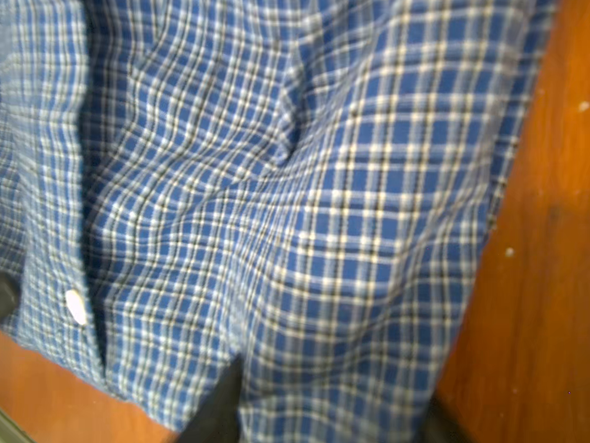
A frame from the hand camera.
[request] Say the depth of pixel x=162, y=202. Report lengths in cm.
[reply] 12 centimetres
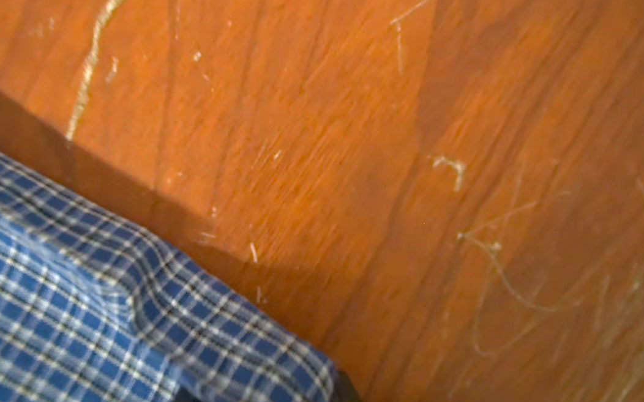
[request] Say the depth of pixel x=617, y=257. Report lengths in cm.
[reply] 11 centimetres
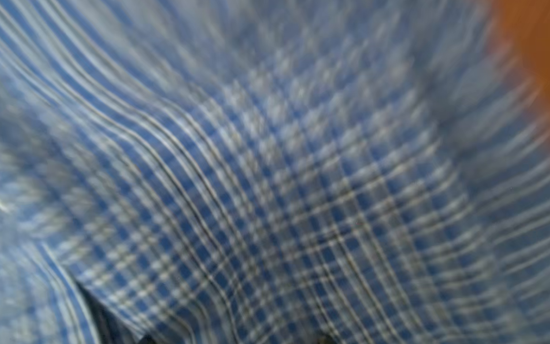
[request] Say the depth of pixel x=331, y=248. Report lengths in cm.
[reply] 11 centimetres
